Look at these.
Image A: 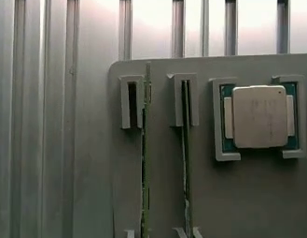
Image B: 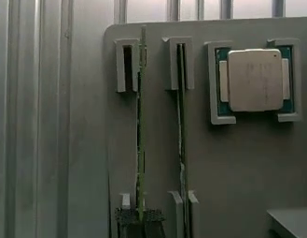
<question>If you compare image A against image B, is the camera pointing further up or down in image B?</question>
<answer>down</answer>
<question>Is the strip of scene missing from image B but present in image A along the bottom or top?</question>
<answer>top</answer>
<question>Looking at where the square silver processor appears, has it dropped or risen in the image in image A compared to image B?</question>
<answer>dropped</answer>
